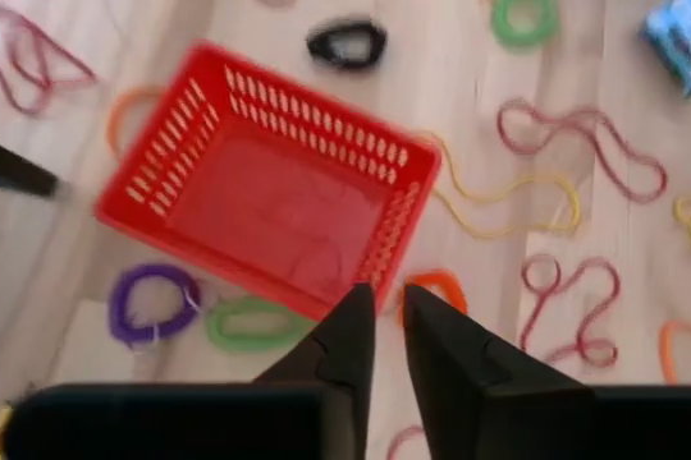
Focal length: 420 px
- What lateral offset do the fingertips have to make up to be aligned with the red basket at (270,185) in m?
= 0.065 left
